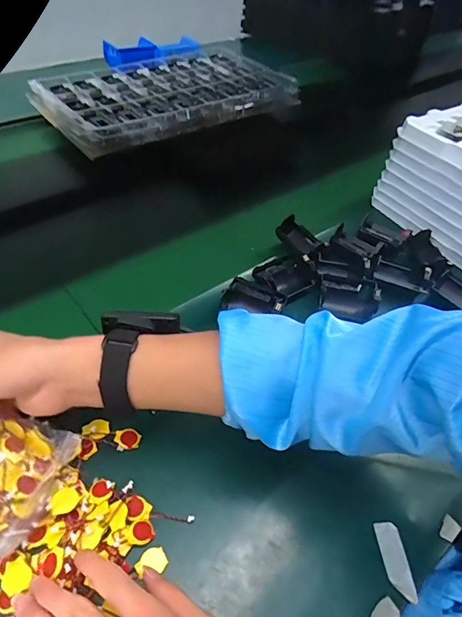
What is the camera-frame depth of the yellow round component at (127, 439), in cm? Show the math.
Opposite edges: (113, 439), (141, 439)
True size parallel to the image plane ≈ 2.7 cm
Size in pixels = 141 − 113 = 28 px
Focal length ≈ 420 px
Distance = focal length × true size ÷ size in pixels = 420 × 2.7 ÷ 28 = 40.5 cm
